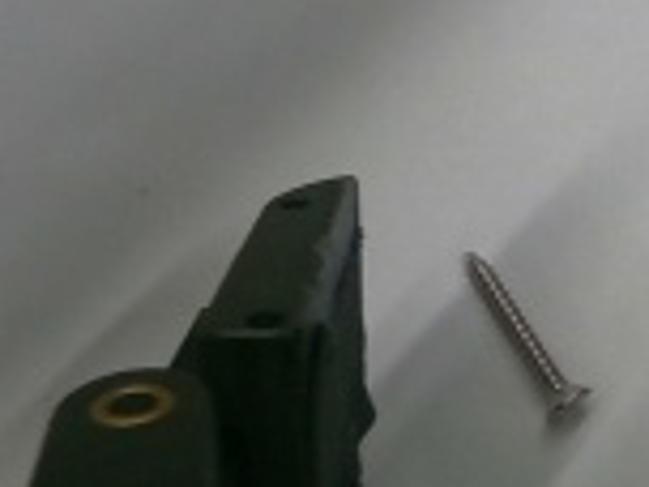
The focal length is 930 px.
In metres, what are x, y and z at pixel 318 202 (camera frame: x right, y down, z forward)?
(0.000, -0.004, 0.103)

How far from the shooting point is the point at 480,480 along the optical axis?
12.0 cm

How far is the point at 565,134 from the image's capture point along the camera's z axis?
136mm

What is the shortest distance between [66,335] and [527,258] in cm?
6.2

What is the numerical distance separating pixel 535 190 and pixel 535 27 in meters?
0.027

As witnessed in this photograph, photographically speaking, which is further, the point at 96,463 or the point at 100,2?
the point at 100,2

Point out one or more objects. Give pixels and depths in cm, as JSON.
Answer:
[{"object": "small silver screw", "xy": [527, 343], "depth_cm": 12.6}]

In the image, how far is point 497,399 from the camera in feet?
0.404

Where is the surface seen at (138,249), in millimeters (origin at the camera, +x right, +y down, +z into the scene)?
(-24, 1, 128)

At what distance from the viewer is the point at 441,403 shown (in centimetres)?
12.3

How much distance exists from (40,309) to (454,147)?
0.060m

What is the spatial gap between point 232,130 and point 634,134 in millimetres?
59

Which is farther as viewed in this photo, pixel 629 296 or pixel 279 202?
pixel 629 296

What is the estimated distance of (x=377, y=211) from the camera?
13.1cm

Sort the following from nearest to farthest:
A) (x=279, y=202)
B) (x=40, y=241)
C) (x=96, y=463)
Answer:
(x=96, y=463) → (x=279, y=202) → (x=40, y=241)

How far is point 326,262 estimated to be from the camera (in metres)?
0.089

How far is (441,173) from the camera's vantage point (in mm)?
133

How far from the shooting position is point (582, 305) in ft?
0.420
